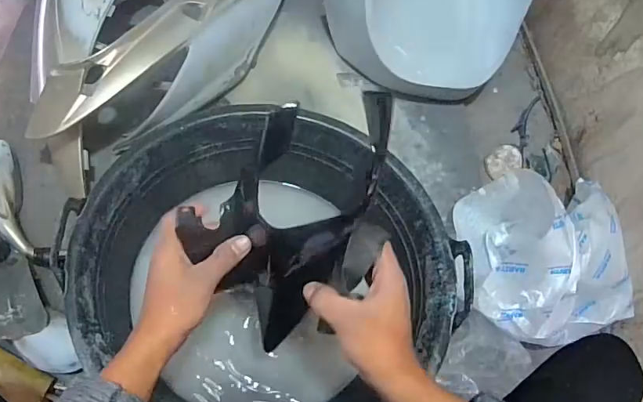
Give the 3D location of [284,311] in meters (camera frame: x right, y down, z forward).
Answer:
(-0.032, 0.104, 0.444)

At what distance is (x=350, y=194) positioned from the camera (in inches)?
27.76

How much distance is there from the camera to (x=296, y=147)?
0.666m

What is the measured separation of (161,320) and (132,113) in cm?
54.1

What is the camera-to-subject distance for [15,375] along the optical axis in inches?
21.28

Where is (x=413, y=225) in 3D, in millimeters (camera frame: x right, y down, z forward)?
(123, 34, 637)

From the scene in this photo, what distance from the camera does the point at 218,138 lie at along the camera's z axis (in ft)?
2.206

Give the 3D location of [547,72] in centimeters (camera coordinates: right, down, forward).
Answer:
(55.5, -28.2, 103.9)

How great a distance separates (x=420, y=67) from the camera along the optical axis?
847mm

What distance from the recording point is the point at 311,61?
936 mm

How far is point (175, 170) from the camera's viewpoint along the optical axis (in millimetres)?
641

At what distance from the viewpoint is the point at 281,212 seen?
0.710 m

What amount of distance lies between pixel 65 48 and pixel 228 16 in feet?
0.942

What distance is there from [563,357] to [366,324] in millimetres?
233

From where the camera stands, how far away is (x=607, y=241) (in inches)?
26.43
